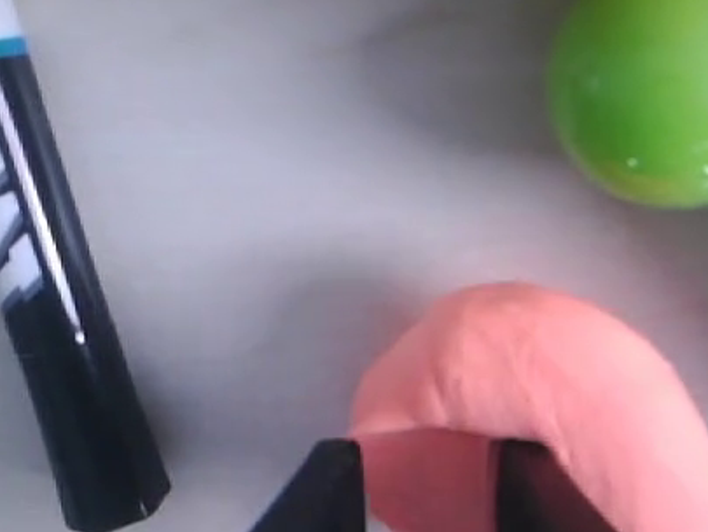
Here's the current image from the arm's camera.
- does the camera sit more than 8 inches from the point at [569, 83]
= No.
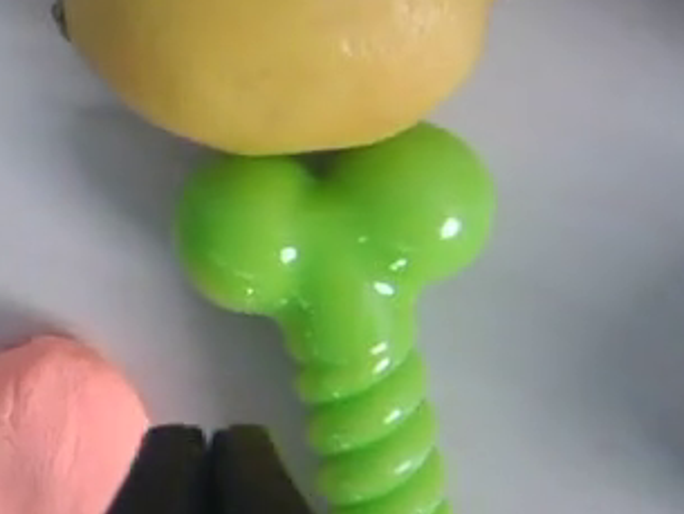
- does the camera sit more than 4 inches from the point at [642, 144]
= Yes.
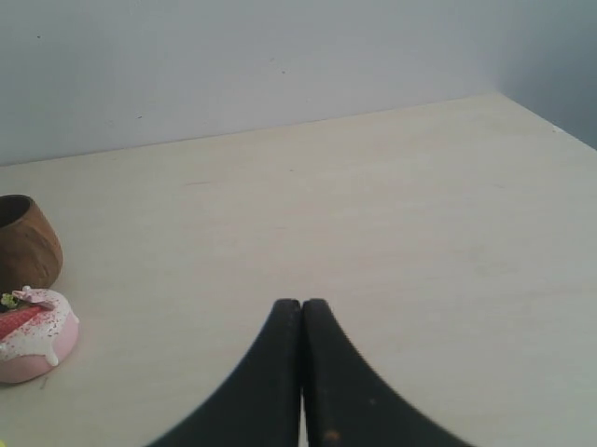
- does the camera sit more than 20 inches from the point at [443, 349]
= No.
